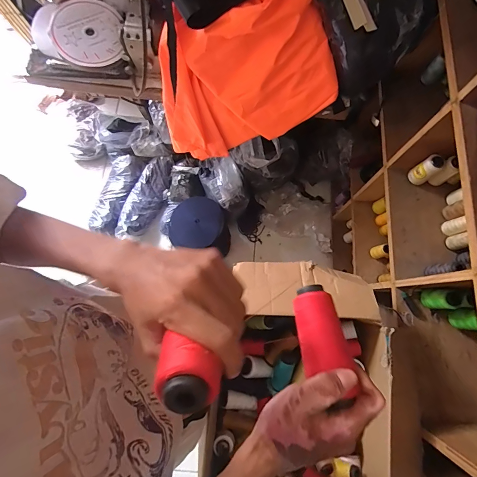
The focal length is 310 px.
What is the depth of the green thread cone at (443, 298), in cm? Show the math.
Endpoints: (419, 300), (463, 298)
Actual size: about 10.8 cm
Apparent size = sqrt((463 - 419)^2 + (300 - 298)^2) = 44 px
Distance = focal length * actual size / apparent size = 310 * 10.8 / 44 = 76.1 cm
